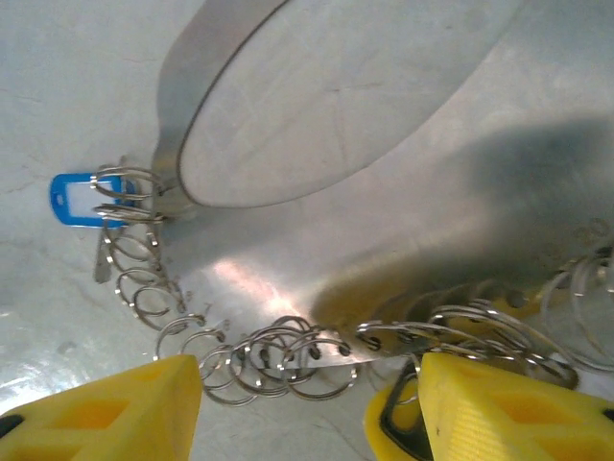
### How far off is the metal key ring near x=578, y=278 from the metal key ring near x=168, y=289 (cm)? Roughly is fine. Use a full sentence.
The estimated distance from the metal key ring near x=578, y=278 to the metal key ring near x=168, y=289 is 13 centimeters.

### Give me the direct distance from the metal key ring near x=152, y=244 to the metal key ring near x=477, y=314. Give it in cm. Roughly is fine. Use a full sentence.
Between the metal key ring near x=152, y=244 and the metal key ring near x=477, y=314, the distance is 11 centimeters.

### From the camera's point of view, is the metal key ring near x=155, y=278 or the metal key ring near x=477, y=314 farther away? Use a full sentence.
Of the metal key ring near x=477, y=314 and the metal key ring near x=155, y=278, the camera is farther from the metal key ring near x=155, y=278.

